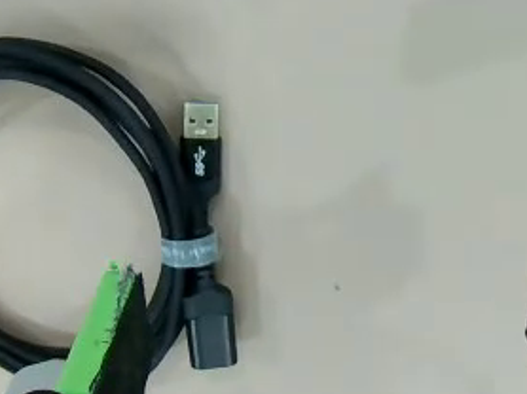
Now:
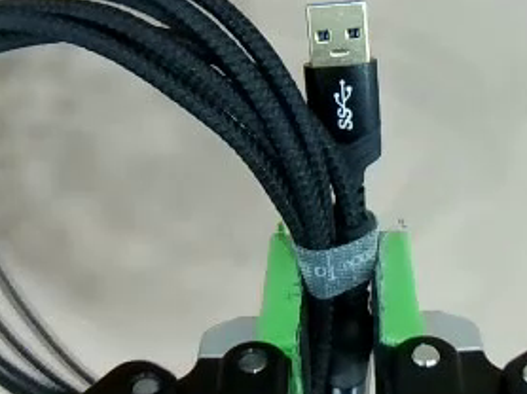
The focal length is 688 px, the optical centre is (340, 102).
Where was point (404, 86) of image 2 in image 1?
[309, 170]
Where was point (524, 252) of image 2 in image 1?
[444, 309]
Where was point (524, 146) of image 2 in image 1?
[423, 215]
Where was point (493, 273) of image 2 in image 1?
[419, 329]
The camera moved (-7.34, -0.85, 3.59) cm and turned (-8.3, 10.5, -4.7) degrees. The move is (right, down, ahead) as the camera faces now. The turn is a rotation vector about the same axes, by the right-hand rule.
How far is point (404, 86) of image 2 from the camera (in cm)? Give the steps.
Same point in image 1: (309, 170)
Lens distortion: small
With the camera's turn undone = (309, 170) rotated by (8.3, -10.5, 4.7) degrees = (179, 62)
Parallax in x = 179 − 404 = -225 px
Pixels from centre = 179 − 340 = -161 px
Depth = (focal length × move right − pixels from centre × move ahead) / parallax = (688 × (-7.34) − (-161) × 3.59) / (-225) = (-5049.92 − (-577.99)) / (-225) = -4471.93 / (-225) = 19.9 cm
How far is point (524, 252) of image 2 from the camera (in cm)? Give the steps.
Same point in image 1: (444, 309)
Lens distortion: too large to triangulate
Depth by eye ≈ 22.0 cm
